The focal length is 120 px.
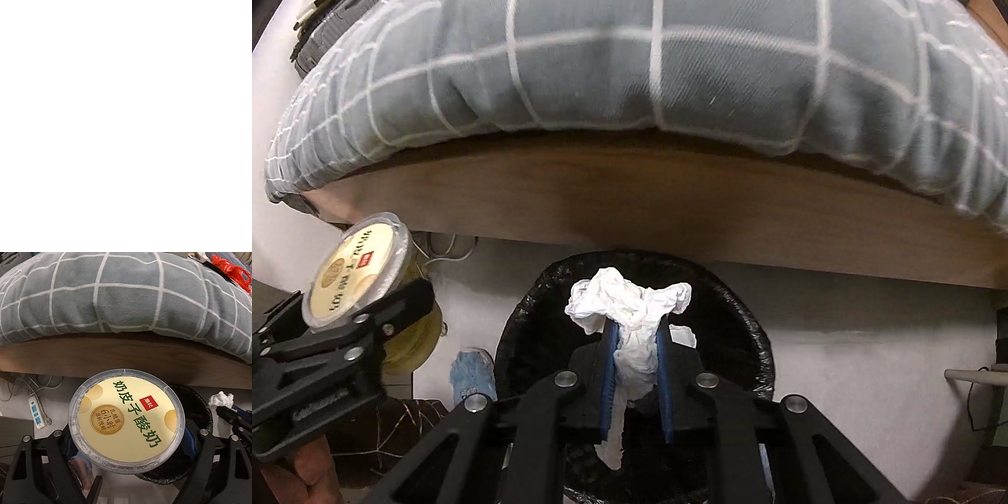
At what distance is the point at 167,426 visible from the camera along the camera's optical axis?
0.074 m

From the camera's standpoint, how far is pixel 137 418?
7.8cm

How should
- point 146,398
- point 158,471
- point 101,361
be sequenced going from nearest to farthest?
point 146,398, point 101,361, point 158,471

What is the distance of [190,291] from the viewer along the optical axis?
72 millimetres

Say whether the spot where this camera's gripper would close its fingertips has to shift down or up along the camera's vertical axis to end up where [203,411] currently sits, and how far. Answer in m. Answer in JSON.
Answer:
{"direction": "down", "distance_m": 0.067}

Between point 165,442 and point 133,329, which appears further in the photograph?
point 133,329

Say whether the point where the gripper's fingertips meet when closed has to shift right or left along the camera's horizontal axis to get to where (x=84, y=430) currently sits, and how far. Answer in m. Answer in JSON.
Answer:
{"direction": "left", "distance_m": 0.032}

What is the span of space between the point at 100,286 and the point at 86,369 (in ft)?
0.640

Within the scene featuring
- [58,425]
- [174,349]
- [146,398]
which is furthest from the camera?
[58,425]

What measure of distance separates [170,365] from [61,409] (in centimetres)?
52.5

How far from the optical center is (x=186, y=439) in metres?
0.073

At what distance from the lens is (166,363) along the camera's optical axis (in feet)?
0.653

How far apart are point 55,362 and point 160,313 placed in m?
0.218

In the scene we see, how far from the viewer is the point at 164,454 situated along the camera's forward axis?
0.061m

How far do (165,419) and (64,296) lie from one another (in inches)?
5.12

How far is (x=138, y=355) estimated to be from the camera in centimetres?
18.0

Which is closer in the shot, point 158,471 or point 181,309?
point 181,309

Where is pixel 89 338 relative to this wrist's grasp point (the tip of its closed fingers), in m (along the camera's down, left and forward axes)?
(-0.087, 0.051, 0.014)

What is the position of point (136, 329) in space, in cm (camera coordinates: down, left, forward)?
(-4.4, -1.0, 10.3)

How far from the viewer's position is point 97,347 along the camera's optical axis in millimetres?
164

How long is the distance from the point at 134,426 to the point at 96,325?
0.089 meters

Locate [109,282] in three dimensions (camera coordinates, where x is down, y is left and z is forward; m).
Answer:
(-0.073, 0.013, 0.070)

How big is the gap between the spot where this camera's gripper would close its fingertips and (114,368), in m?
0.118

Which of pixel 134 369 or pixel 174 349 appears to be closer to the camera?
pixel 174 349

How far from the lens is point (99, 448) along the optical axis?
62mm

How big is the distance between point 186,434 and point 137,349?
125mm

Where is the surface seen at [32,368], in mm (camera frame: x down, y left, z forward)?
(-26, 256, 252)
